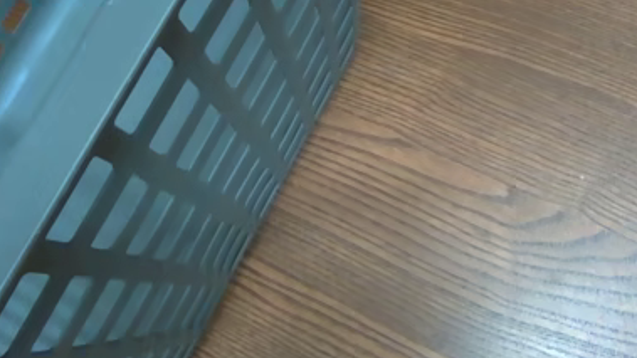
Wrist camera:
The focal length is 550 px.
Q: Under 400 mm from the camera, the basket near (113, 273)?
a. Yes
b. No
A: a
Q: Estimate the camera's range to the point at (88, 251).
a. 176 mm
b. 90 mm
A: a
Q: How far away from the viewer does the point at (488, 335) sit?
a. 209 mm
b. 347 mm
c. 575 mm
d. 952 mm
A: b
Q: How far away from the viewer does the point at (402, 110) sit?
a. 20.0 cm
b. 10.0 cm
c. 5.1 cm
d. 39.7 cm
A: d
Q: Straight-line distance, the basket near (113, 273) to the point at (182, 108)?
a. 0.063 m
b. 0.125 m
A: a
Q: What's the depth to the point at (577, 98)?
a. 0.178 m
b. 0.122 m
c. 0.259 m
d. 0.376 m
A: d
